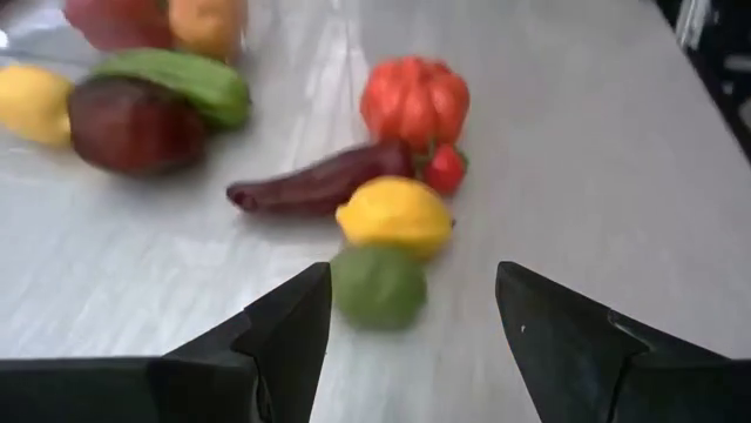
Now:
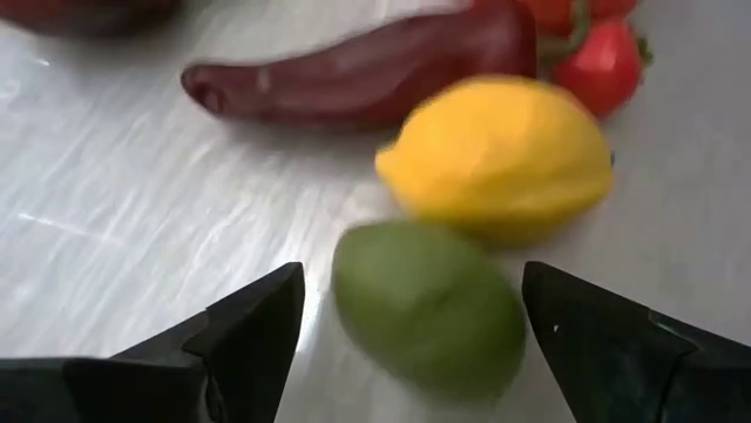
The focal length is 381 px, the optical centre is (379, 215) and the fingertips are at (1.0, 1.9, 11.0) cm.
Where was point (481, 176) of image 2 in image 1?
[389, 221]
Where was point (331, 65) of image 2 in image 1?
[313, 177]
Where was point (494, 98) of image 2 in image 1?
[392, 185]
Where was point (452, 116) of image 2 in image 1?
[374, 193]
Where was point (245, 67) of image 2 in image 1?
[266, 183]
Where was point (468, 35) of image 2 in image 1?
[379, 157]
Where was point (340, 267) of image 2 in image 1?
[335, 272]
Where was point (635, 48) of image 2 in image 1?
[459, 158]
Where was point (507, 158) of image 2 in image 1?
[401, 211]
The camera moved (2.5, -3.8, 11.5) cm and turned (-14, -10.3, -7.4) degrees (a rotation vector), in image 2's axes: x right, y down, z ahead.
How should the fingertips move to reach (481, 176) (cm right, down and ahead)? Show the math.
Match in image 1: (389, 221)
Lens distortion: small
Without the rotation = (389, 221) rotated by (14, 10.3, 7.4) degrees = (465, 131)
Shift in y = 131 − 176 = -45 px
Pixels from centre = 131 − 215 = -84 px
Depth = (focal length × move down − pixels from centre × move ahead) ÷ shift = (381 × (-3.8) − (-84) × 11.5) ÷ (-45) = (-1447.8 − (-966)) ÷ (-45) = -481.8 ÷ (-45) = 10.7 cm
Right of the camera = (x − centre x) × depth ÷ focal length = (481 − 379) × 10.7 ÷ 381 = 2.9 cm
Down from the camera = (y − centre y) × depth ÷ focal length = (176 − 215) × 10.7 ÷ 381 = -1.1 cm
Offset = (right, down, depth) − fingertips = (2.9, -1.1, 10.7) − (1.0, 1.9, 11.0) = (1.9, -3.0, -0.3) cm
Between the fingers? no
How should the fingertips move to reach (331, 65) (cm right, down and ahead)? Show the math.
Match in image 1: (313, 177)
Lens distortion: small
Without the rotation = (313, 177) rotated by (14, 10.3, 7.4) degrees = (392, 76)
Shift in x = 392 − 331 = 61 px
Pixels from centre = 392 − 379 = 13 px
Depth = (focal length × move right − pixels from centre × move ahead) ÷ shift = (381 × 2.5 − 13 × 11.5) ÷ 61 = (952.5 − 149.5) ÷ 61 = 803 ÷ 61 = 13.2 cm
Right of the camera = (x − centre x) × depth ÷ focal length = (331 − 379) × 13.2 ÷ 381 = -1.7 cm
Down from the camera = (y − centre y) × depth ÷ focal length = (65 − 215) × 13.2 ÷ 381 = -5.2 cm
Offset = (right, down, depth) − fingertips = (-1.7, -5.2, 13.2) − (1.0, 1.9, 11.0) = (-2.7, -7.1, 2.2) cm
Between the fingers? no
